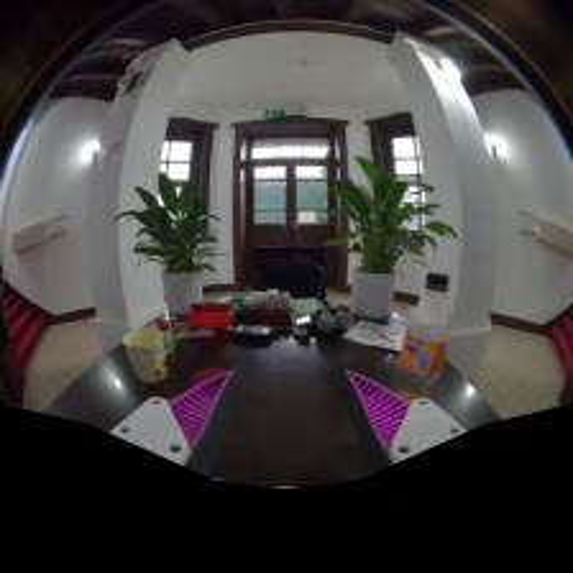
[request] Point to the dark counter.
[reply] (x=269, y=384)
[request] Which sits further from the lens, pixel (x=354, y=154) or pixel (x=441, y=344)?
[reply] pixel (x=354, y=154)
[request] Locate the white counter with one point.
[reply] white counter not visible
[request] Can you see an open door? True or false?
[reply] false
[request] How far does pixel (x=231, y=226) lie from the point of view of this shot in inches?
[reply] around 132.1 inches
